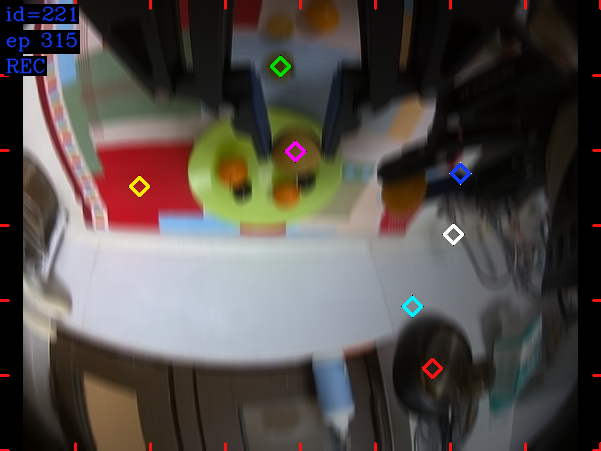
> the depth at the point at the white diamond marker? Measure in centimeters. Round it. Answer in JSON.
{"result_cm": 55}
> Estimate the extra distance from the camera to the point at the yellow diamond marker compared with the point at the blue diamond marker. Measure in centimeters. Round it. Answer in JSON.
{"result_cm": 16}
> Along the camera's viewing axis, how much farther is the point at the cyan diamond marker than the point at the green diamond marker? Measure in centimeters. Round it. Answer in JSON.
{"result_cm": 22}
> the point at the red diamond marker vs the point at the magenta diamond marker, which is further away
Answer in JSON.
{"result": "point at the red diamond marker"}
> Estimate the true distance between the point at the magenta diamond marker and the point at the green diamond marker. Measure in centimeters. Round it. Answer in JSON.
{"result_cm": 14}
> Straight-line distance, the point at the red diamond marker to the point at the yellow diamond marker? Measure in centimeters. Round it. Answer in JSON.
{"result_cm": 59}
